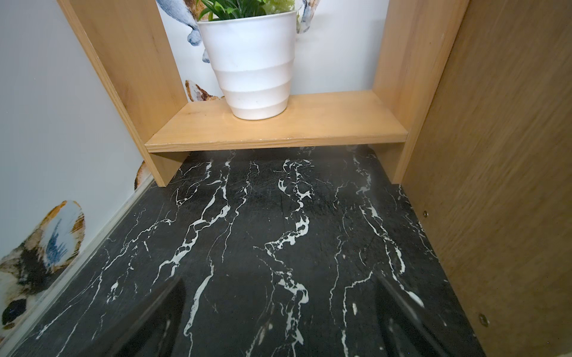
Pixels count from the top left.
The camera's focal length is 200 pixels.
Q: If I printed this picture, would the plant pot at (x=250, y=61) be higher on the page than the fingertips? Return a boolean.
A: True
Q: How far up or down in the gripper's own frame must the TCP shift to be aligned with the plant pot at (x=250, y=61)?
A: 93 mm up
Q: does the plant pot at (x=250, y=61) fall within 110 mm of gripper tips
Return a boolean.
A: False
